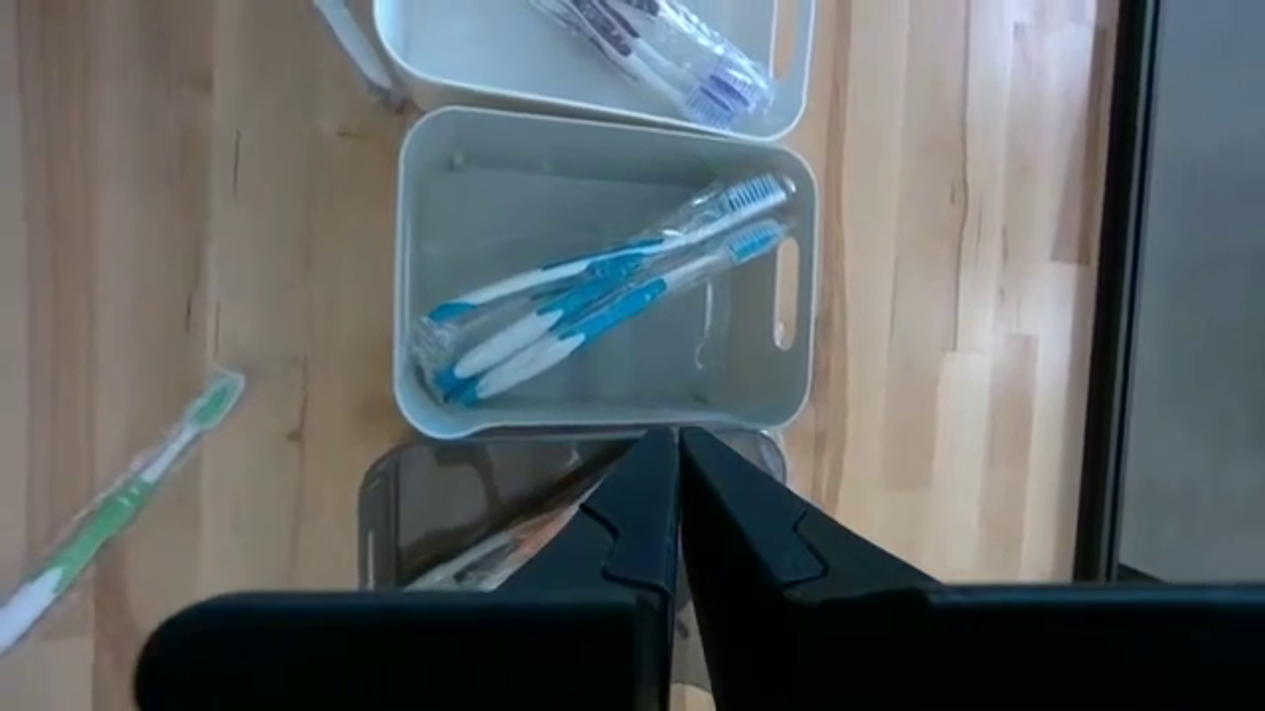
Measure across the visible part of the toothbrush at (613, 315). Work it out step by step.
Physical size ≈ 18.2 cm
Endpoints: (458, 398), (784, 225)
Size in pixels = √((784 - 458)² + (398 - 225)²) = 369 px
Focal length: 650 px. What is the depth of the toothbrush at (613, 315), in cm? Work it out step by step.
Distance = focal length × physical size / size in pixels = 650 × 18.2 / 369 = 32.1 cm
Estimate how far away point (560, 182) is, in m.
0.353
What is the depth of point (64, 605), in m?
0.300
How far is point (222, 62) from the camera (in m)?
0.306
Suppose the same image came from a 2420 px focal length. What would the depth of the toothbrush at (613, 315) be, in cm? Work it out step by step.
Distance = focal length × physical size / size in pixels = 2420 × 18.2 / 369 = 119.4 cm
